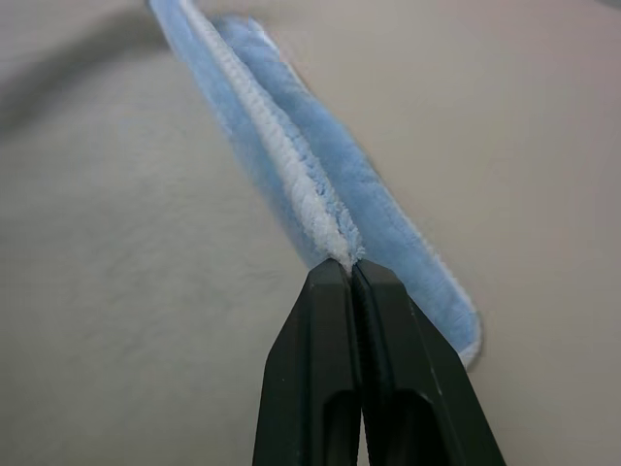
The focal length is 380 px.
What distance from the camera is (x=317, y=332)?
0.212 feet

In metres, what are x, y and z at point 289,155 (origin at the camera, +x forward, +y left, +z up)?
(0.114, 0.005, 0.023)

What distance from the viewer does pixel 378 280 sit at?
0.254 feet

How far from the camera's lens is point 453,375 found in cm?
6.2

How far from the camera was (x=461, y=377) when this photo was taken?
62 mm

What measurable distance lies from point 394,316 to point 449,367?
1.2cm

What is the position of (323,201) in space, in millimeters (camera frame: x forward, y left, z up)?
(103, -5, 8)

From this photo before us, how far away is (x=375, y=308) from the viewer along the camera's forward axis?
7.1 cm

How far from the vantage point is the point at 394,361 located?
62mm

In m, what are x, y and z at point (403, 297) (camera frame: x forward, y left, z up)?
(0.073, -0.019, -0.012)

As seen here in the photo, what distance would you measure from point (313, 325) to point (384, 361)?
0.01m

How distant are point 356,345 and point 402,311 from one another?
0.037 feet

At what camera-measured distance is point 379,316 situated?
0.07 m

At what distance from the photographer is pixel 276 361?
0.07 metres

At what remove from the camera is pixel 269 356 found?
67 mm
